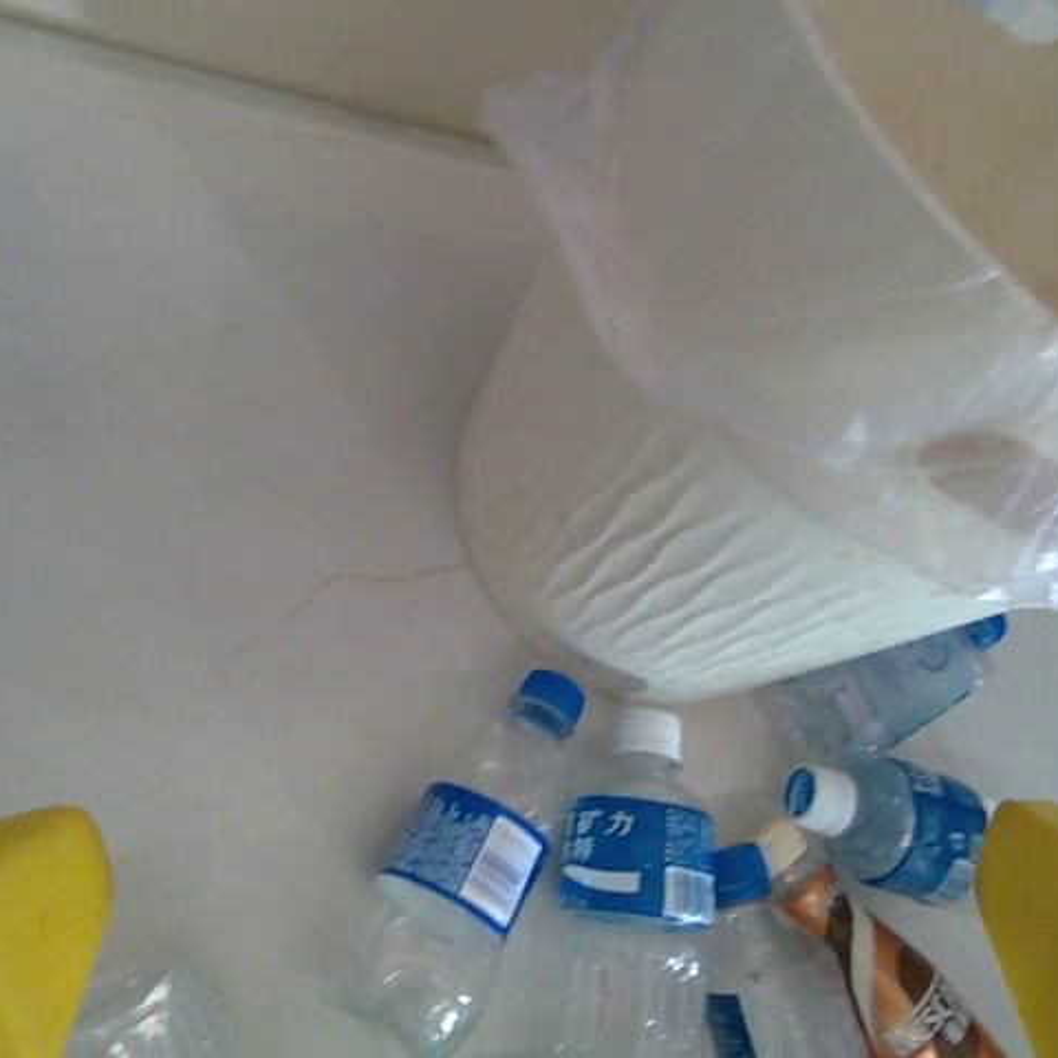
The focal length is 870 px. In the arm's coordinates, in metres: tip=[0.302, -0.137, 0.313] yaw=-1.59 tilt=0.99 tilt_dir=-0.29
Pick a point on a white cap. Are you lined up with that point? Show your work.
White cap: at (644, 728)
Spot straight below the gripper: (248, 949)
Error right in the image: about 0.155 m
Error up in the image: about 0.091 m
Image right, in the arm's axes = (cos(yaw), sin(yaw)) = (cos(-1.59), sin(-1.59)) = (-0.019, -1.000)
Image up, in the arm's axes = (-sin(yaw), cos(yaw)) = (1.000, -0.019)
Move = error right * image right + error up * image up = 0.155 * (-0.019, -1.000) + 0.091 * (1.000, -0.019) = (0.088, -0.157) m
Goal = tip + move = (0.302, -0.137) + (0.088, -0.157) = (0.390, -0.294) m
Length of the move = sqrt(0.088^2 + (-0.157)^2) = 0.180 m
Lined up (within 0.02 m)? 0.180 >= 0.02, so no
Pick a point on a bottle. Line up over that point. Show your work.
Bottle: at (463, 869)
Spot straight below the gripper: (248, 949)
Error right in the image: about 0.069 m
Error up in the image: about 0.026 m
Image right, in the arm's axes = (cos(yaw), sin(yaw)) = (cos(-1.59), sin(-1.59)) = (-0.019, -1.000)
Image up, in the arm's axes = (-sin(yaw), cos(yaw)) = (1.000, -0.019)
Move = error right * image right + error up * image up = 0.069 * (-0.019, -1.000) + 0.026 * (1.000, -0.019) = (0.025, -0.069) m
Goal = tip + move = (0.302, -0.137) + (0.025, -0.069) = (0.327, -0.206) m
Length of the move = sqrt(0.025^2 + (-0.069)^2) = 0.073 m
Lined up before moving (within 0.02 m)? 0.073 >= 0.02, so no
